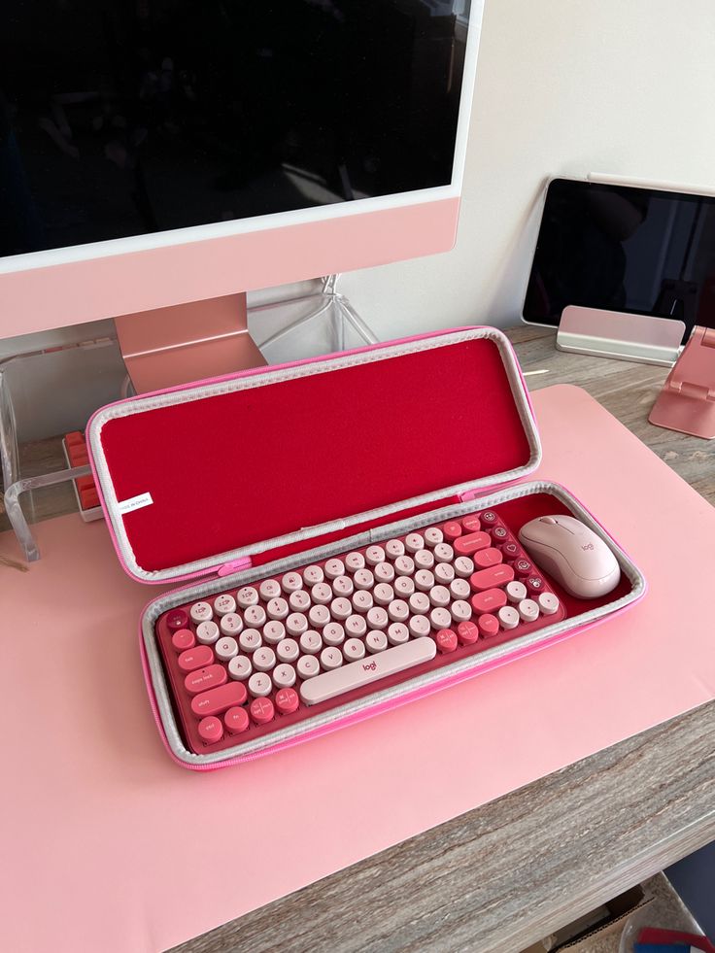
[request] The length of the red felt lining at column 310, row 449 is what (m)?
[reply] 0.348
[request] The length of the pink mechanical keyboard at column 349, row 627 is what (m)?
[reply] 0.300
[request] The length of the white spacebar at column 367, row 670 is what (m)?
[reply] 0.110
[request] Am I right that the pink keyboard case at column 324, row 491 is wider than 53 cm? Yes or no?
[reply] no
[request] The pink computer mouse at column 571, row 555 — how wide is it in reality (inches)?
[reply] 2.0
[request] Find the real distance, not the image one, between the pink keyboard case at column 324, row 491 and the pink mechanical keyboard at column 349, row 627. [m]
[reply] 0.132
